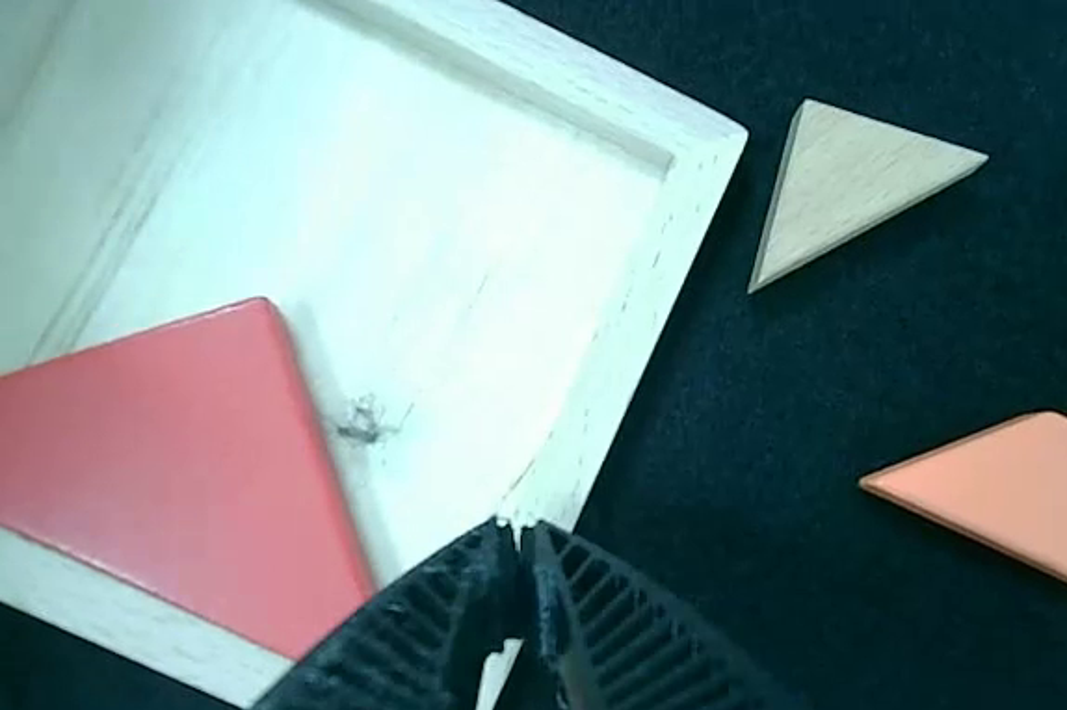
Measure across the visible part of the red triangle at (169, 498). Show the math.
Real size ≈ 5.0 cm
Opposite edges: (118, 340), (209, 619)
Apparent size = √((209 − 118)² + (619 − 340)²) = 293 px
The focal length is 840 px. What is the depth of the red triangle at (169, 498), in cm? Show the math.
Distance = focal length × real size ÷ apparent size = 840 × 5.0 ÷ 293 = 14.3 cm
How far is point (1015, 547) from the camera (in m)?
0.15
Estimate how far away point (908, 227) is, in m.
0.16
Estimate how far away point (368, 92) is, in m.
0.15
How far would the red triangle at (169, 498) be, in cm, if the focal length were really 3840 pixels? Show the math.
Distance = focal length × real size ÷ apparent size = 3840 × 5.0 ÷ 293 = 65.5 cm
